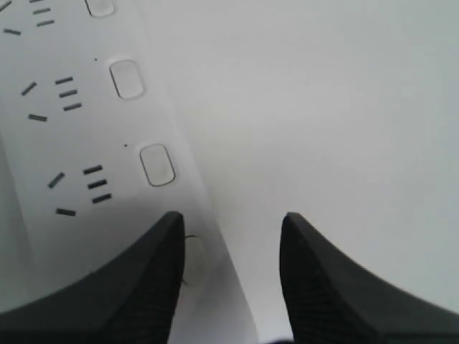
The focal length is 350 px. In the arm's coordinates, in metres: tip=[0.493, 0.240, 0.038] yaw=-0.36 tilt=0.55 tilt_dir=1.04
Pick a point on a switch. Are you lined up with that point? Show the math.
Switch: at (155, 158)
Where the gripper would land: (223, 250)
Error right in the picture ~ -0.030 m
Error up in the picture ~ 0.038 m
Picture right, in the arm's axes = (cos(yaw), sin(yaw)) = (cos(-0.36), sin(-0.36)) = (0.936, -0.352)
Picture up, in the arm's axes = (-sin(yaw), cos(yaw)) = (0.352, 0.936)
Move = error right * picture right + error up * picture up = -0.030 * (0.936, -0.352) + 0.038 * (0.352, 0.936) = (-0.015, 0.046) m
Target = tip + move = (0.493, 0.240) + (-0.015, 0.046) = (0.478, 0.286) m
Distance to move = sqrt((-0.015)**2 + 0.046**2) = 0.048 m
Lined up (within 0.02 m)? 0.048 >= 0.02, so no
